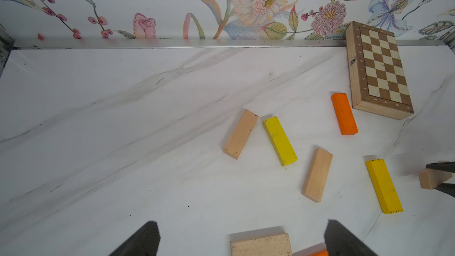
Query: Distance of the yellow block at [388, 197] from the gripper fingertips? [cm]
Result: ~33.9 cm
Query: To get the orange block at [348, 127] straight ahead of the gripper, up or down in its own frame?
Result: down
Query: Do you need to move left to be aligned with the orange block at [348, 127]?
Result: no
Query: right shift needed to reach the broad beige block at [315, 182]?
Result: yes
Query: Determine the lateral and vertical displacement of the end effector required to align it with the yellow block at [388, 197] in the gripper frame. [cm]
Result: 25.7 cm right, 14.8 cm down
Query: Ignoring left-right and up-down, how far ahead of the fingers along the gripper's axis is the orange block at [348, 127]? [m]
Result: ~0.260 m
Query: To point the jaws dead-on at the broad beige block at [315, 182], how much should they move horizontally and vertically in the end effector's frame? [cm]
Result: 12.6 cm right, 12.1 cm down
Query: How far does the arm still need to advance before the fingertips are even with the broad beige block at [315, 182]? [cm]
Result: ~17.1 cm
